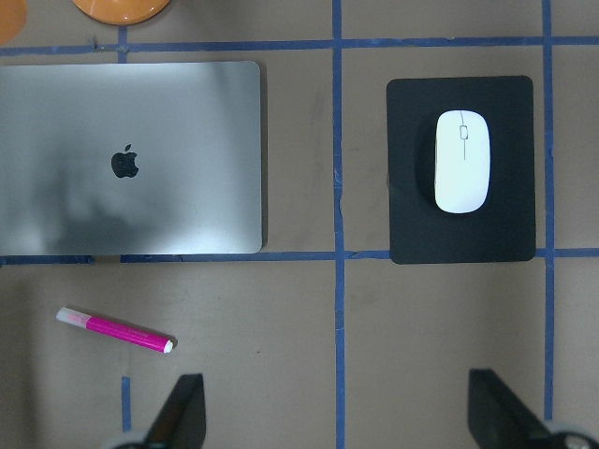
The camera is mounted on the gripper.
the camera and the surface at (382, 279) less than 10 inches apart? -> no
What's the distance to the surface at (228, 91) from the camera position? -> 19.1 inches
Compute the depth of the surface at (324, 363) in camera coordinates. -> 19.6 inches
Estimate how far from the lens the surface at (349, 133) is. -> 19.3 inches
